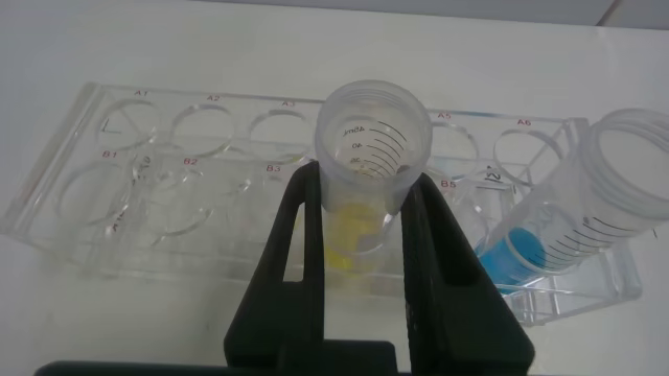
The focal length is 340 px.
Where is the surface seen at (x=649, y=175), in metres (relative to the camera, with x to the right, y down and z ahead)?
(0.083, -0.004, 0.088)

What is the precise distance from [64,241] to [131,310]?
0.218 ft

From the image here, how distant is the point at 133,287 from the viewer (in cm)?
19.3

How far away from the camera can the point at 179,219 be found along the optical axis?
20.5 centimetres

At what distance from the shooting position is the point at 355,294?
189 mm

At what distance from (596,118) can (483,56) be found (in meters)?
0.096

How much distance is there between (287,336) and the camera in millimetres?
71

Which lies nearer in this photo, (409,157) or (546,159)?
(409,157)

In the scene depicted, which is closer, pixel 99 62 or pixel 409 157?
pixel 409 157

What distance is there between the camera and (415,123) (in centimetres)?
10.5

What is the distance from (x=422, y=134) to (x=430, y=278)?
0.044 meters

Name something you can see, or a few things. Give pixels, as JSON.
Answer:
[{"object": "clear rack", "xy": [124, 179]}]

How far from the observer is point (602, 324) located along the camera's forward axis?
0.592 feet

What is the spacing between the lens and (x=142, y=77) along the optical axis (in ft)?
0.920

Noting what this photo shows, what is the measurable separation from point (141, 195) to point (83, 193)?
0.150 ft

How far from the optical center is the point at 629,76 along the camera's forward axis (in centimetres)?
26.9

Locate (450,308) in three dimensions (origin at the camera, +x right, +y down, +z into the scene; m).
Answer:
(0.026, 0.026, 0.075)

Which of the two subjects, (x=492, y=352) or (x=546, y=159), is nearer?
(x=492, y=352)
